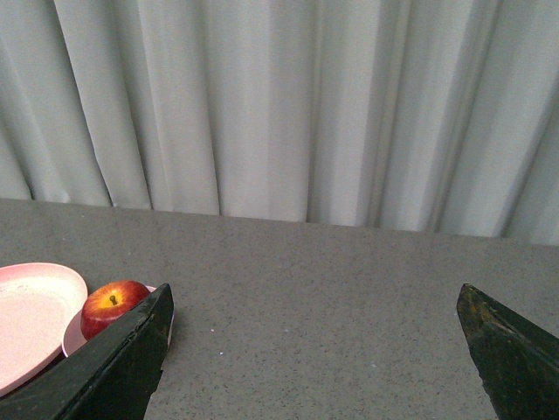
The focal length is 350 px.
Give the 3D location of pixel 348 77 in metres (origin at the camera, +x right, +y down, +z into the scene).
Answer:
(0.109, -0.216, 0.547)

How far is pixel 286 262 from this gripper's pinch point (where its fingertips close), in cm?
47.0

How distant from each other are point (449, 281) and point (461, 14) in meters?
0.39

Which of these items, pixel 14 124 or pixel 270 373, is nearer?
pixel 270 373

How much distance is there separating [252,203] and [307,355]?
0.34m

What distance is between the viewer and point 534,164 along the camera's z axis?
61.2 cm

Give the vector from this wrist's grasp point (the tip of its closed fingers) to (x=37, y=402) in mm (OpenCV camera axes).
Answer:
(-49, 10, -41)

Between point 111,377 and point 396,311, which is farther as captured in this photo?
point 396,311

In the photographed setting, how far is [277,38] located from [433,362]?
484mm

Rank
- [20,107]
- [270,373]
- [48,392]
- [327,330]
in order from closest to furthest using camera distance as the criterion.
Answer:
1. [48,392]
2. [270,373]
3. [327,330]
4. [20,107]

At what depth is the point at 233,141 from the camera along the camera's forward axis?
61.8 cm

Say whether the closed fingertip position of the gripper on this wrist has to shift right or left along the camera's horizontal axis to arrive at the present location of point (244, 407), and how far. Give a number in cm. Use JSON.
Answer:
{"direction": "left", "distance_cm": 4.5}

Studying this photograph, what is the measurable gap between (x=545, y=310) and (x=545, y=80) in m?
0.34

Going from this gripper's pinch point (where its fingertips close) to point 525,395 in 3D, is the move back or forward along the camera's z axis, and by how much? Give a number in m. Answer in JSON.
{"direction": "back", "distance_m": 0.025}

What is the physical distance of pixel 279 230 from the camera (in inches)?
25.55

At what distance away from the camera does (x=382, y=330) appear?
450mm

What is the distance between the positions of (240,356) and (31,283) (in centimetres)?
33.9

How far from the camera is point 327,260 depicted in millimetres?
575

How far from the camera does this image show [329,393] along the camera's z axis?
0.38m

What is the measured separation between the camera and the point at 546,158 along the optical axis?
0.60m

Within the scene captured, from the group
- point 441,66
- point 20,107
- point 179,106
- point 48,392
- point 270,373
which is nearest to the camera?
point 48,392

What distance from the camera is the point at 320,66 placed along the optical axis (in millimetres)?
570

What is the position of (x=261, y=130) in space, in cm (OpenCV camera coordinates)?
(-3.1, -14.2, 59.1)

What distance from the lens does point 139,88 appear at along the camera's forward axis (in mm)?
597

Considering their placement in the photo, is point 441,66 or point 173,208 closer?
point 441,66

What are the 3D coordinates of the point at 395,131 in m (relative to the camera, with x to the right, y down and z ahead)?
(0.207, -0.148, 0.623)

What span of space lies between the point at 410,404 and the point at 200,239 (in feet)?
1.36
